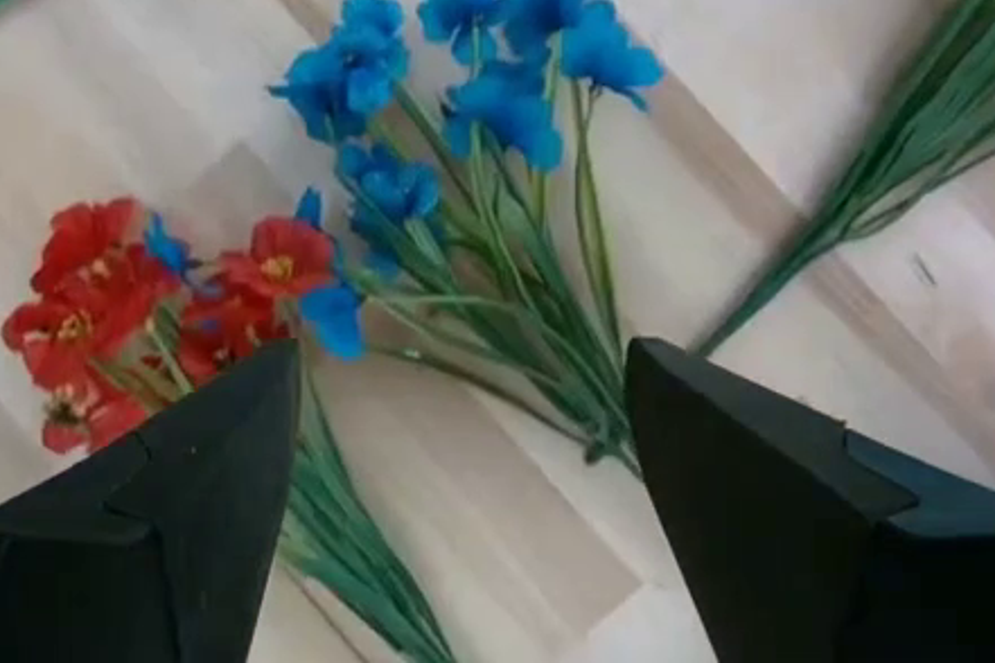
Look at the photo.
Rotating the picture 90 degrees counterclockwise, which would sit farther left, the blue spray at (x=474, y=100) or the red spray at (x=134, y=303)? the blue spray
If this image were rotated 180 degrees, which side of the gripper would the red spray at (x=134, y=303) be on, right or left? right
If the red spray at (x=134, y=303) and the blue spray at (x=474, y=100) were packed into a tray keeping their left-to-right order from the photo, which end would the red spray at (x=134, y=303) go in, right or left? left
